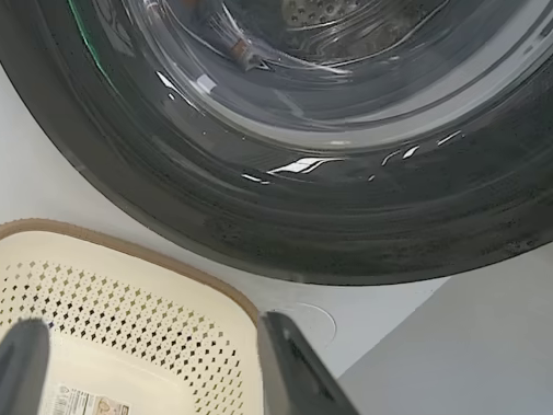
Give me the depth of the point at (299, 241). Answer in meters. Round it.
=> 0.41
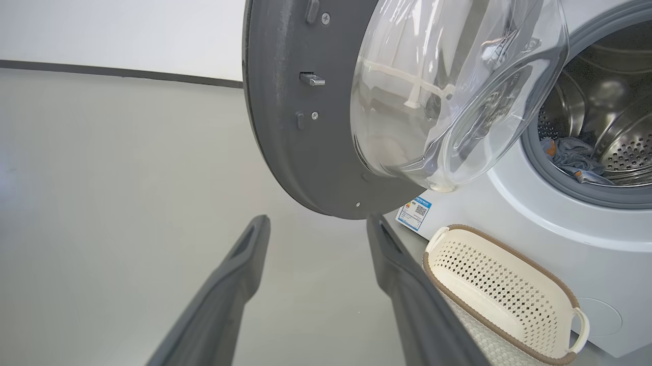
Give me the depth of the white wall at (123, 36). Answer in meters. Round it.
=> 1.27
